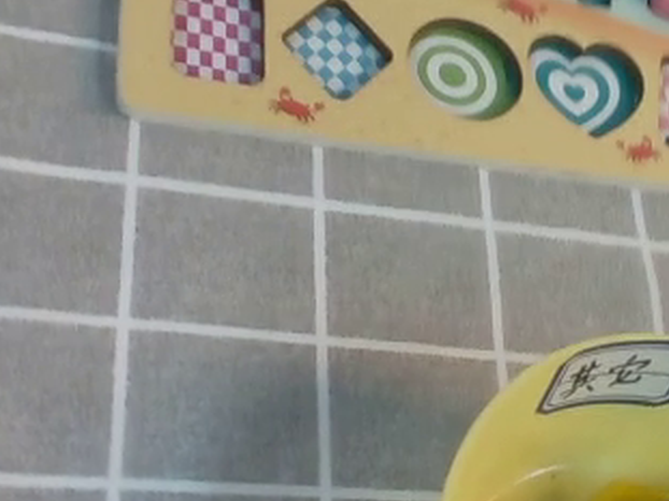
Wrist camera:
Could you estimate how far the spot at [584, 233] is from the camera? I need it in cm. I'd say 35.4 centimetres.
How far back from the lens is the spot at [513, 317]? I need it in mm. Looks like 335 millimetres.
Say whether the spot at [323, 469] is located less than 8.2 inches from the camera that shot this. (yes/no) No.
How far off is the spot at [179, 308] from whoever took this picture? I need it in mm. That's 312 millimetres.
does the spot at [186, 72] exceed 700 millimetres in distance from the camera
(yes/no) No.
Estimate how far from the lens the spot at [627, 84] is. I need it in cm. Estimated at 38.5 centimetres.
